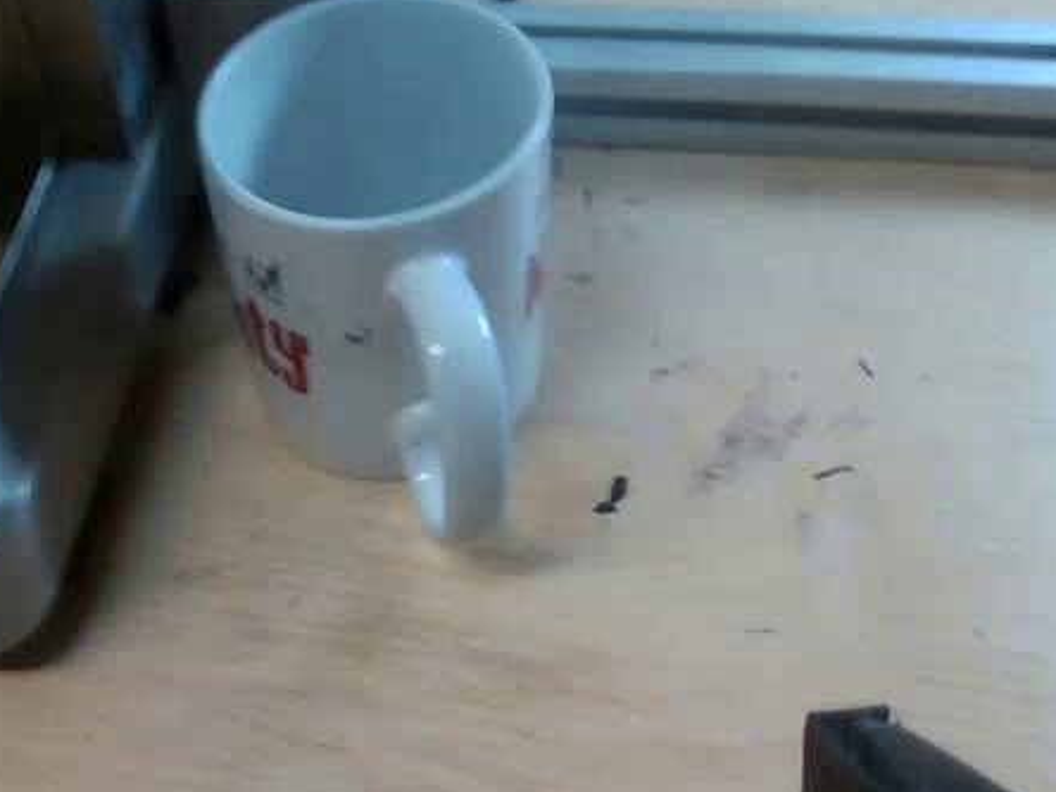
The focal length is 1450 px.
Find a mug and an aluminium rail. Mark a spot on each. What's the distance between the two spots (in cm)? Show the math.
Mug: at (367, 239), depth ~ 31.7 cm
Aluminium rail: at (783, 72), depth ~ 42.4 cm
Gap across the image ~ 14.1 cm
Depth gap = 42.4 - 31.7 = 10.7 cm
Straight-line distance = sqrt(gap across the image**2 + depth gap**2) = sqrt(14.1**2 + 10.7**2) = 17.7 cm
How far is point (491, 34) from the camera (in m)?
0.353
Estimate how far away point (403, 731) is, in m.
0.349
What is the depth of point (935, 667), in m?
0.345
